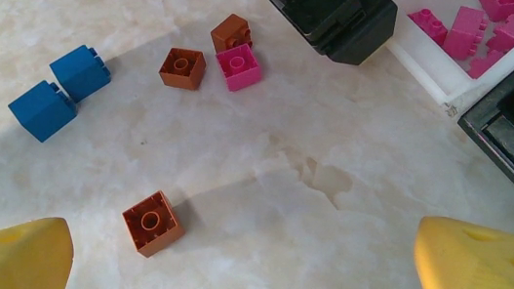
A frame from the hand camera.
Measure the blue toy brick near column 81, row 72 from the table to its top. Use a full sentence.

The blue toy brick near column 81, row 72 stands 3 centimetres high.

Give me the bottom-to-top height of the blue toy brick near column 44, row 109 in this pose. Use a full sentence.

The blue toy brick near column 44, row 109 rises 3 centimetres from the table.

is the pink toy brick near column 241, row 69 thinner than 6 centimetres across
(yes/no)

Yes.

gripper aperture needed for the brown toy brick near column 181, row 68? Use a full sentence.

A grasp on the brown toy brick near column 181, row 68 requires a jaw opening of about 4 centimetres.

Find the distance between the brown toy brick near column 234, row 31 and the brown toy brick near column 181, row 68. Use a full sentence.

The real-world distance between the brown toy brick near column 234, row 31 and the brown toy brick near column 181, row 68 is approximately 6 centimetres.

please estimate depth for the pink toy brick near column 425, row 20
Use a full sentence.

The distance from the camera to the pink toy brick near column 425, row 20 comes out to 34 centimetres.

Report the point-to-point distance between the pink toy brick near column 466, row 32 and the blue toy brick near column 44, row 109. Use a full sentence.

The blue toy brick near column 44, row 109 lies at a distance from the pink toy brick near column 466, row 32 of about 36 centimetres.

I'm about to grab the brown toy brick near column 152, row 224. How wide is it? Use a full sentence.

Side to side, the width of the brown toy brick near column 152, row 224 is about 3 centimetres.

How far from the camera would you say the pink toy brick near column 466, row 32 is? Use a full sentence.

The camera is separated from the pink toy brick near column 466, row 32 by 31 centimetres.

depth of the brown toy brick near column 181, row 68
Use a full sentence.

The distance from the camera to the brown toy brick near column 181, row 68 is 35 centimetres.

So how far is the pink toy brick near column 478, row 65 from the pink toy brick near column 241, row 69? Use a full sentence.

Going straight from the pink toy brick near column 478, row 65 to the pink toy brick near column 241, row 69 covers 19 centimetres.

